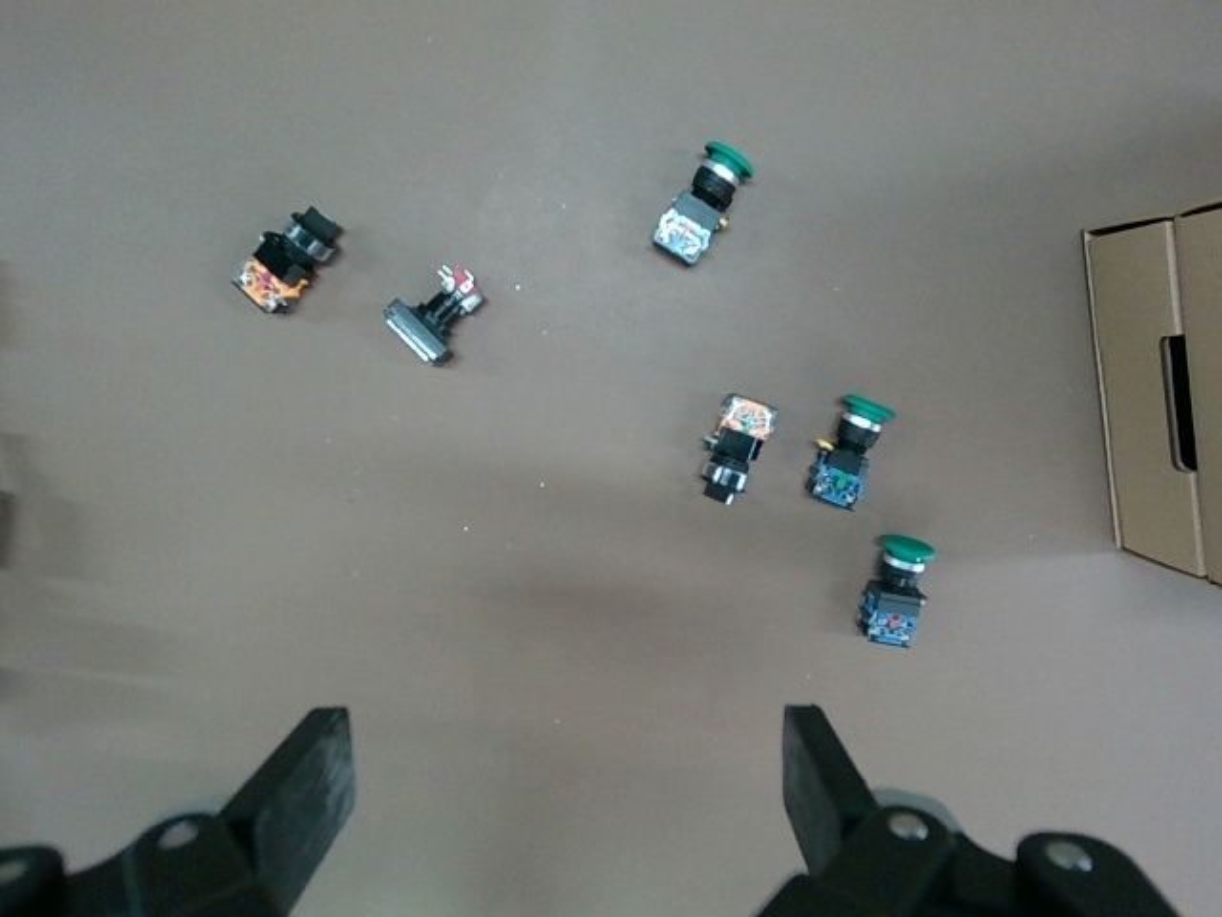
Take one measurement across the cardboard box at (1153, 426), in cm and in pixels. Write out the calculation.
True span ≈ 23.4 cm
Edges: (1153, 218), (1153, 560)
Span in pixels = 560 − 218 = 342 px
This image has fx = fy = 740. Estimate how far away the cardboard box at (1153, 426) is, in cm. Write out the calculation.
Depth = focal length × true span ÷ span in pixels = 740 × 23.4 ÷ 342 = 50.6 cm
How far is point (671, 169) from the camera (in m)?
0.522
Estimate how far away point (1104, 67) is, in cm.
51.0
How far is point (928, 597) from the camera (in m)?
0.568
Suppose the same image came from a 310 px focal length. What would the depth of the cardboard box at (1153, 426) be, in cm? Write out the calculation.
Depth = focal length × true span ÷ span in pixels = 310 × 23.4 ÷ 342 = 21.2 cm
